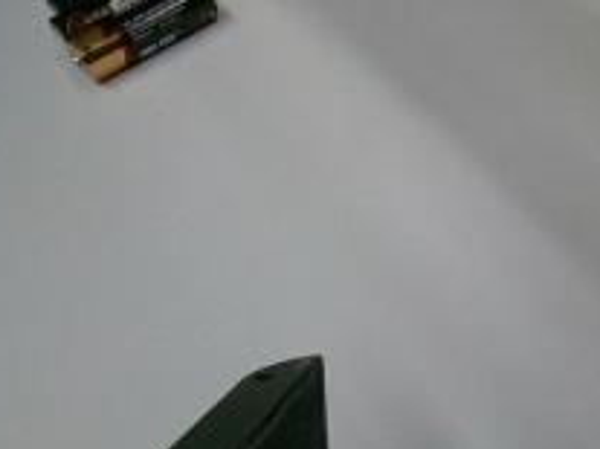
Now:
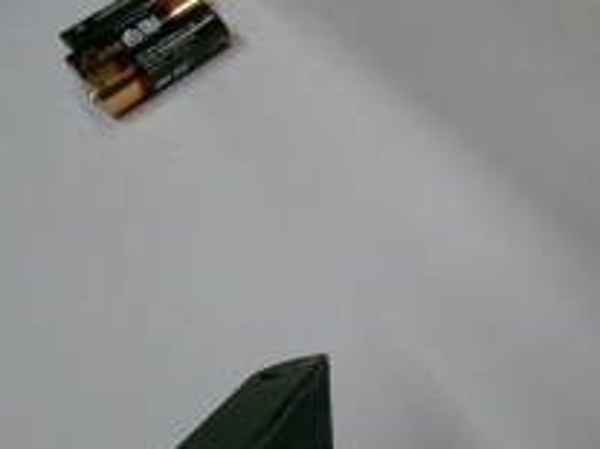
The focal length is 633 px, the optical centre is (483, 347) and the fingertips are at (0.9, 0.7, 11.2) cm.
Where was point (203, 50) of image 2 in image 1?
[190, 22]
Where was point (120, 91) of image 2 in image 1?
[104, 56]
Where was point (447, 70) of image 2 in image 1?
[434, 63]
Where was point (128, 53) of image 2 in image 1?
[115, 19]
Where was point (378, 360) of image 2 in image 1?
[364, 359]
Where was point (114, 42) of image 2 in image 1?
[100, 7]
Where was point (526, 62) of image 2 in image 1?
[510, 60]
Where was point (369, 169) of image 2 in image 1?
[354, 153]
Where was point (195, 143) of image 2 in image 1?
[179, 113]
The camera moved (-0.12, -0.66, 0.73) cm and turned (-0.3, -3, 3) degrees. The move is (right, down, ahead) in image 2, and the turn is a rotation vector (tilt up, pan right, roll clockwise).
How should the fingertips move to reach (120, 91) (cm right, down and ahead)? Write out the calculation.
In image 1: (104, 56)
Lens distortion: small, but the point shifts too little to triangulate reliably
Estimated depth ≈ 20.8 cm
Right of the camera ≈ -12.1 cm
Down from the camera ≈ -8.5 cm
Offset = (right, down, depth) − fingertips = (-12.1, -8.5, 20.8) − (0.9, 0.7, 11.2) = (-13.0, -9.2, 9.6) cm
Would the fingertips close on that exact spot? no
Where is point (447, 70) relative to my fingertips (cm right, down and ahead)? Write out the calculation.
In image 1: (434, 63)
Lens distortion: small
Corrected for the turn = (434, 63) rotated by (0.3, 3, -3) degrees = (452, 62)
Parallax in y = 62 − 70 = -8 px, too small to triangulate
Estimated depth ≈ 20.1 cm
Right of the camera = (x − centre x) × depth / focal length = (447 − 483) × 20.1 / 633 = -1.1 cm
Down from the camera = (y − centre y) × depth / focal length = (70 − 347) × 20.1 / 633 = -8.8 cm
Offset = (right, down, depth) − fingertips = (-1.1, -8.8, 20.1) − (0.9, 0.7, 11.2) = (-2.0, -9.5, 8.9) cm
Would the fingertips close on that exact spot? no
